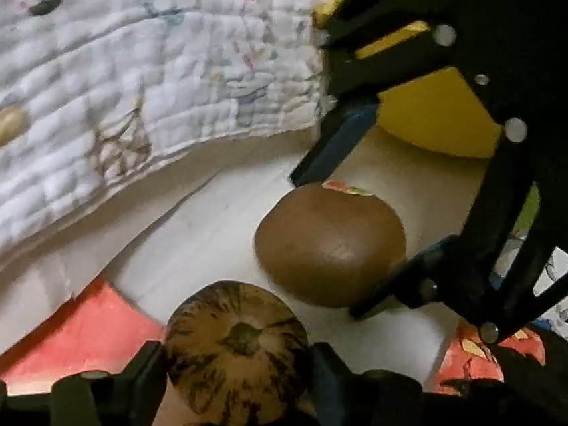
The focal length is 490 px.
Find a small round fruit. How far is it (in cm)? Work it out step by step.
Position in the image: (237, 347)
Edges: (164, 347), (303, 361)
Size in pixels = √((303 - 164)² + (361 - 347)²) = 140 px
Actual size ≈ 4.5 cm
Distance from the camera = focal length · actual size / size in pixels = 490 · 4.5 / 140 = 15.8 cm
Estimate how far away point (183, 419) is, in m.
0.18
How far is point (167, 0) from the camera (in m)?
0.19
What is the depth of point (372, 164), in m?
0.32
